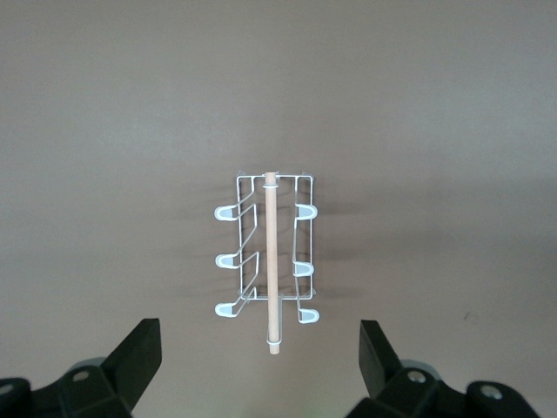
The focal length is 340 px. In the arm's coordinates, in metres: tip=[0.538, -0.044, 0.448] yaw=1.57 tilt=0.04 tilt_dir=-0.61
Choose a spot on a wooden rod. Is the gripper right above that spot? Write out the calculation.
Wooden rod: at (270, 176)
Spot straight below the gripper: (281, 217)
Offset right in the picture ≈ -0.009 m
Offset up in the picture ≈ 0.076 m
Picture right, in the arm's axes = (cos(yaw), sin(yaw)) = (cos(1.57), sin(1.57)) = (0.001, 1.000)
Picture up, in the arm's axes = (-sin(yaw), cos(yaw)) = (-1.000, 0.001)
Move = offset right × picture right + offset up × picture up = -0.009 × (0.001, 1.000) + 0.076 × (-1.000, 0.001) = (-0.076, -0.009) m
Goal = tip + move = (0.538, -0.044) + (-0.076, -0.009) = (0.462, -0.053) m
Distance to move = √((-0.076)² + (-0.009)²) = 0.077 m
Lined up (within 0.02 m)? 0.077 ≥ 0.02, so no
